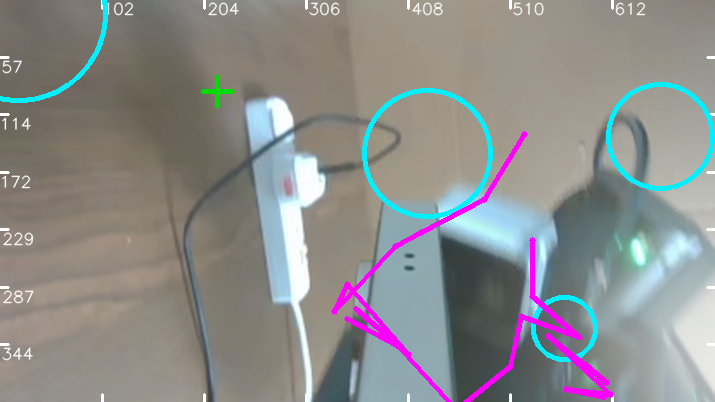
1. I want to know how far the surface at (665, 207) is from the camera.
approx. 262 millimeters
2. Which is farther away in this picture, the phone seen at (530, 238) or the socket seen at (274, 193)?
the socket
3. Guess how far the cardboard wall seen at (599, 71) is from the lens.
approx. 839 millimeters
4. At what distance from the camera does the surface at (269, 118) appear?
approx. 555 millimeters
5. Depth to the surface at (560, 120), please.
approx. 863 millimeters
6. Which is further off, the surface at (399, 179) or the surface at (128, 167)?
the surface at (399, 179)
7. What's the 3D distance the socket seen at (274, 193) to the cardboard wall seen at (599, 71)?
approx. 557 millimeters
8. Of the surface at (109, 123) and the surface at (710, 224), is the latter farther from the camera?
yes
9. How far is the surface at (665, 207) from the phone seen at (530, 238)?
approx. 127 millimeters
